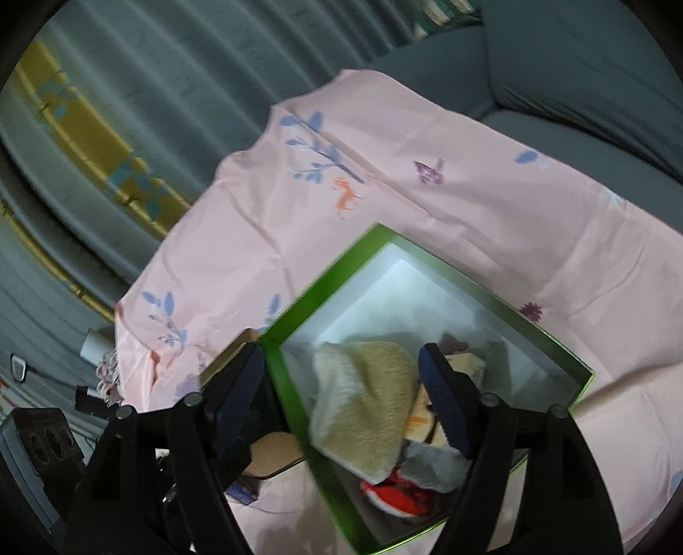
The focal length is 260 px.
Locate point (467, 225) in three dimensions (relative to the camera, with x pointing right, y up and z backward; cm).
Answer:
(16.4, 7.2, -31.6)

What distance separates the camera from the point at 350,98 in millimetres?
455

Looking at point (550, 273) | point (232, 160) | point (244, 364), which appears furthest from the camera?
point (232, 160)

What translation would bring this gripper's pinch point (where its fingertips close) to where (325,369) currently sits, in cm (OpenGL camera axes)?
(-1.8, -4.4, -9.8)

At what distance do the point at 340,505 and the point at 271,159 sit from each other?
58.6 centimetres

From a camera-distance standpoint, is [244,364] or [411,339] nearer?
[244,364]

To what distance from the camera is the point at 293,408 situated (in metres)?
0.232

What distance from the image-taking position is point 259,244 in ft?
1.764

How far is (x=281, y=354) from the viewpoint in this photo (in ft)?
1.040

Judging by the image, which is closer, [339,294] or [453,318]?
[453,318]

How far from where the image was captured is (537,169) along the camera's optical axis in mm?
294

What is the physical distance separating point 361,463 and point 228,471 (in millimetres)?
94

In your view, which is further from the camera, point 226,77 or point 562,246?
point 226,77

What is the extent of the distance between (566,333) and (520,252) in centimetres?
11.3

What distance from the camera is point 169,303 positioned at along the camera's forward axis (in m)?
0.569

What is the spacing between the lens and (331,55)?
72.4 centimetres

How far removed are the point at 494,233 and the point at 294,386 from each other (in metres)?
0.302

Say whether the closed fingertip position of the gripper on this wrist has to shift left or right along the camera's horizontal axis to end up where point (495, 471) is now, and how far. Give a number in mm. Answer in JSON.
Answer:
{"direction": "right", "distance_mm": 37}

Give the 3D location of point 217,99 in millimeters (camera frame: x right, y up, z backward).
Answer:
(-443, 631, -680)

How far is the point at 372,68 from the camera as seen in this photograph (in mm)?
512

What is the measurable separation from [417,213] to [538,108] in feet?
1.313

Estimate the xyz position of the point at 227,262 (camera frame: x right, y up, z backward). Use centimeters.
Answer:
(-26.0, 3.8, -54.8)

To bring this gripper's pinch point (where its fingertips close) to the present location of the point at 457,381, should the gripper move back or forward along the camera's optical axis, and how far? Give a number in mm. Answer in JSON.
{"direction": "back", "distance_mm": 46}

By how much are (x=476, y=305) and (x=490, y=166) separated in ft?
0.857

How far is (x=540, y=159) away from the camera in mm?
295

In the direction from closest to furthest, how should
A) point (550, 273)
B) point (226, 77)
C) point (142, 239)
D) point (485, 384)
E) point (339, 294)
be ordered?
point (485, 384)
point (550, 273)
point (339, 294)
point (226, 77)
point (142, 239)

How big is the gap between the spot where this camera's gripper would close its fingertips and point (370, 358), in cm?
10.0
